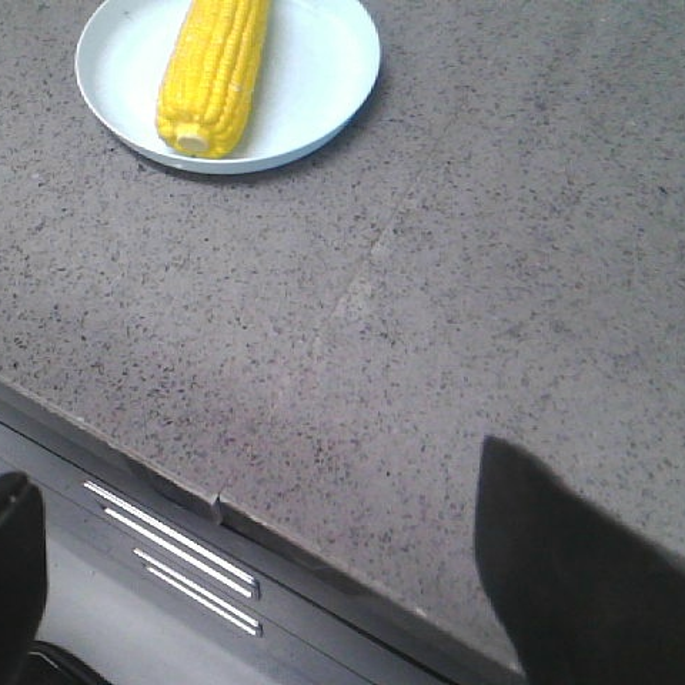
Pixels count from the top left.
### Would panning the wrist camera slightly right bring the corn nearer the image centre?
No.

### Drag the corn horizontally toward the nearest side edge of the frame. Which of its sides is at the back, right or left?
Right.

